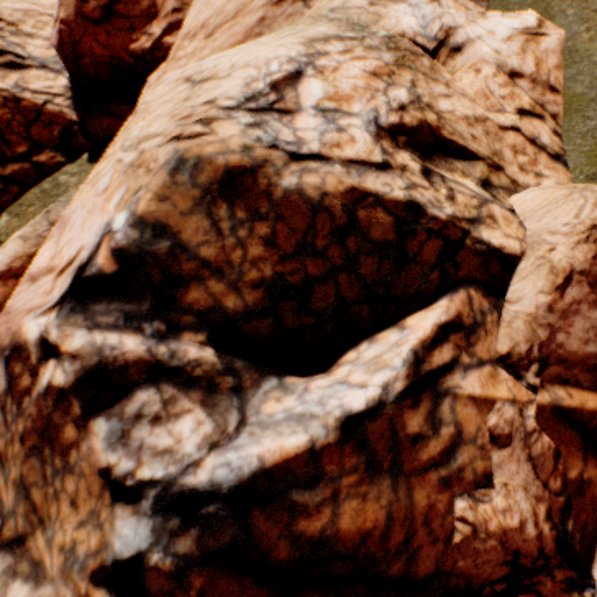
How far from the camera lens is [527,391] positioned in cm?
743

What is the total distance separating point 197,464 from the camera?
23.4 feet

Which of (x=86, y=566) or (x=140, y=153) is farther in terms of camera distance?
(x=140, y=153)

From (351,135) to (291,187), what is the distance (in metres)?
1.41

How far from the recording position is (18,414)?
8488 millimetres

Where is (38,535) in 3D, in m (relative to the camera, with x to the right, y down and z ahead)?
(-3.38, 3.09, 8.31)

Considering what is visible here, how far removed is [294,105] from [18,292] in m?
5.44

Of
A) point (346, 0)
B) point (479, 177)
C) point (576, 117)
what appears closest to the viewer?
point (479, 177)

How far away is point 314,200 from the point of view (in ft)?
25.7

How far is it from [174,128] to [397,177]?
3746mm

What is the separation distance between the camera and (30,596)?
8109 mm

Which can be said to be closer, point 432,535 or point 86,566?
point 432,535

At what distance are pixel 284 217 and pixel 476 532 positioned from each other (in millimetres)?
5029

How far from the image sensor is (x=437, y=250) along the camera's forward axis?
7.68 metres

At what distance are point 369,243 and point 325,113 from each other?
2.39m

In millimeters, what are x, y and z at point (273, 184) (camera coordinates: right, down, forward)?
(-342, -1738, 7873)

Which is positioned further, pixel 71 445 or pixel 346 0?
pixel 346 0

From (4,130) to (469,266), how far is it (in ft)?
79.7

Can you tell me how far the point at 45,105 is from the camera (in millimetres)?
24411

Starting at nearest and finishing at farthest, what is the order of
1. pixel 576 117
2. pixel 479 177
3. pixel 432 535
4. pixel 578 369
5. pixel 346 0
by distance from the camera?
pixel 432 535, pixel 578 369, pixel 479 177, pixel 576 117, pixel 346 0

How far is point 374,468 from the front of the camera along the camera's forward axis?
6.95 metres

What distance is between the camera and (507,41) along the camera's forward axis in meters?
12.1

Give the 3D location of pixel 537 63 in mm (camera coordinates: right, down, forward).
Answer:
(5978, -5884, 11724)
